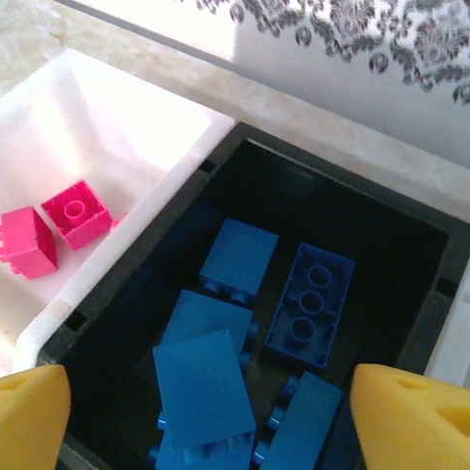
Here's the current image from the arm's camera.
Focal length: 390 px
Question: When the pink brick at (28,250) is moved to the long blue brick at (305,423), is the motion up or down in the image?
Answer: Down.

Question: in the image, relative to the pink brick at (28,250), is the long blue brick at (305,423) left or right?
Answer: Right.

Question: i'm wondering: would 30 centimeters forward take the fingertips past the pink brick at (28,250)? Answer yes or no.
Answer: Yes.

